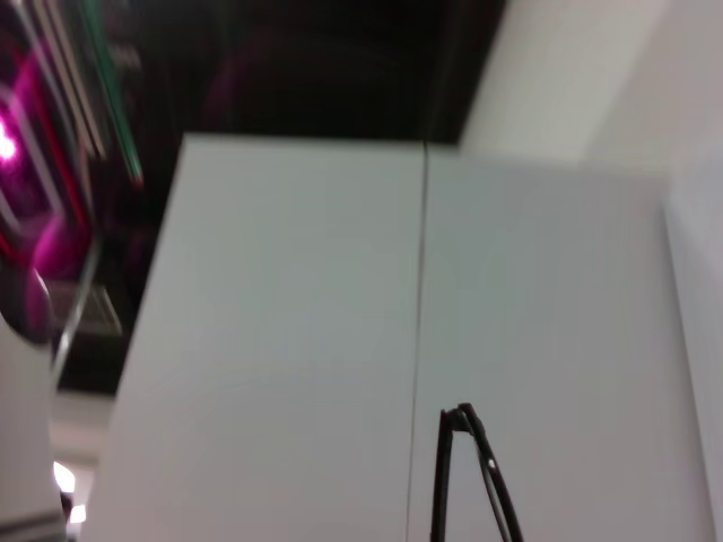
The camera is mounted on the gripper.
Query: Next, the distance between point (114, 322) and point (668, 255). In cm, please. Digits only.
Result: 397
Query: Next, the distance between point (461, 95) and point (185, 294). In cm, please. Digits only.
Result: 171
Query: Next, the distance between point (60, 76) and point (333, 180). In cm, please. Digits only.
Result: 270
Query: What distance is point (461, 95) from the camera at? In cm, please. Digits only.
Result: 245
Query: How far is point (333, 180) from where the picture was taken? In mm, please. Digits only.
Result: 1081
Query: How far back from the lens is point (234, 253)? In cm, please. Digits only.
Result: 102
